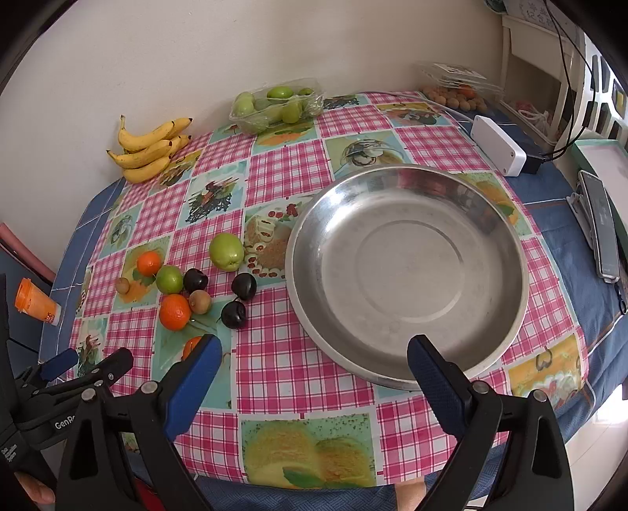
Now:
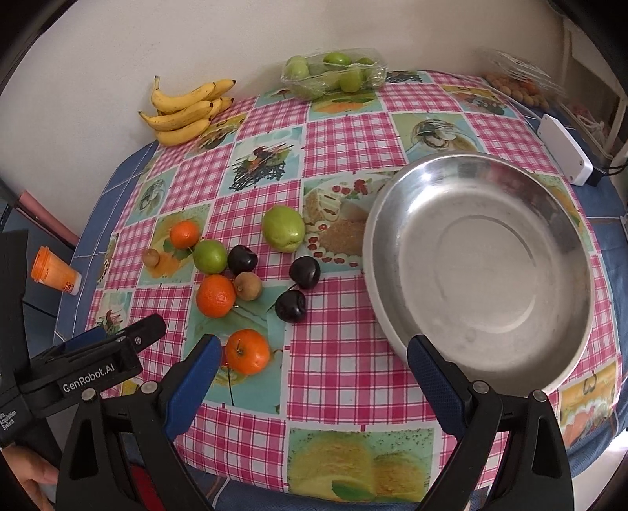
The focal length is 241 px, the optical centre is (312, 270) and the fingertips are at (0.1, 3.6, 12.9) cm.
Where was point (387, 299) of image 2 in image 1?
[310, 303]
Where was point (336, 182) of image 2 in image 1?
[272, 208]
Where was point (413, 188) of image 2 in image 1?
[332, 206]
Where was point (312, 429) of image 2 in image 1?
[259, 420]
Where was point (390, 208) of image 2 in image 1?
[310, 225]
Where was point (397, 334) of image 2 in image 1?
[319, 332]
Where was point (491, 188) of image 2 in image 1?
[412, 194]
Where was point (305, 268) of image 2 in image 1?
[243, 283]
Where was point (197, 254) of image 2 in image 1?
[159, 279]
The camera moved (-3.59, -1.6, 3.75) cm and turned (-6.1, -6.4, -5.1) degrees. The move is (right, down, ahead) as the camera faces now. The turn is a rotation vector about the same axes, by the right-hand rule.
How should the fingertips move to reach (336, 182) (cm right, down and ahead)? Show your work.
Match in image 1: (272, 208)
Lens distortion: too large to triangulate
Depth by eye ≈ 24.8 cm
Right of the camera ≈ 2.6 cm
Down from the camera ≈ -9.5 cm
From the fingertips = (right, down, depth) - fingertips = (2.6, -9.5, 24.8) - (0.1, 3.6, 12.9) = (2.5, -13.1, 11.9) cm
Would closing now pinch that exact spot? no
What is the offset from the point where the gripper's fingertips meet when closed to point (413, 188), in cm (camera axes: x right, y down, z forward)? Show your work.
Match in image 1: (332, 206)
Lens distortion: too large to triangulate
Depth by eye ≈ 20.0 cm
Right of the camera ≈ 9.3 cm
Down from the camera ≈ -7.5 cm
From the fingertips = (right, down, depth) - fingertips = (9.3, -7.5, 20.0) - (0.1, 3.6, 12.9) = (9.2, -11.1, 7.1) cm
Would closing now pinch that exact spot? no
